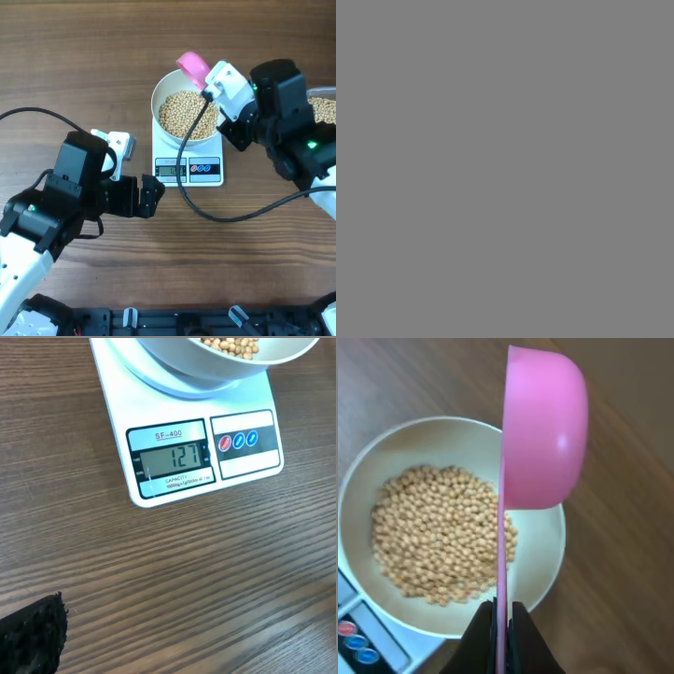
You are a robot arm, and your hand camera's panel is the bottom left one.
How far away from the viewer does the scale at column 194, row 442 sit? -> 25.2 centimetres
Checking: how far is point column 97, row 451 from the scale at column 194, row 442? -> 7.8 centimetres
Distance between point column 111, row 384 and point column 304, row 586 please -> 26.0 centimetres
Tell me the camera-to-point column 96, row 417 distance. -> 25.2 centimetres
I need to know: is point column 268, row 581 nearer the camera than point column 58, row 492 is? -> no
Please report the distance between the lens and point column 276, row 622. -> 28.4 centimetres
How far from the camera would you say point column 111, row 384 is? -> 23.4 centimetres
